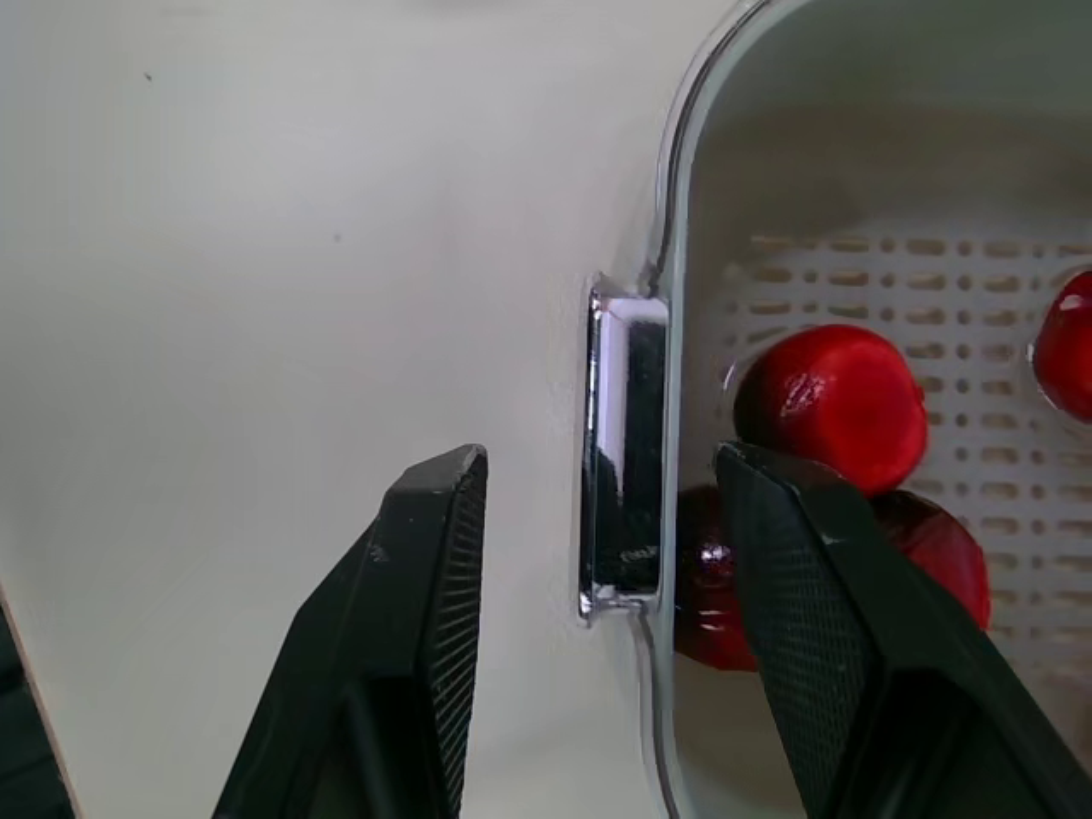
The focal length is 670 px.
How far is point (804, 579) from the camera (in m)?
0.07
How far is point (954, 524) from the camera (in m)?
0.13
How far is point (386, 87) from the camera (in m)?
0.16
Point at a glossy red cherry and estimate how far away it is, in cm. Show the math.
Location: (1063, 345)
Edges: (1062, 290), (1062, 410)
Span in pixels = 410 - 290 = 120 px
Physical span: about 2.5 cm
Depth = focal length * physical span / span in pixels = 670 * 2.5 / 120 = 14.0 cm
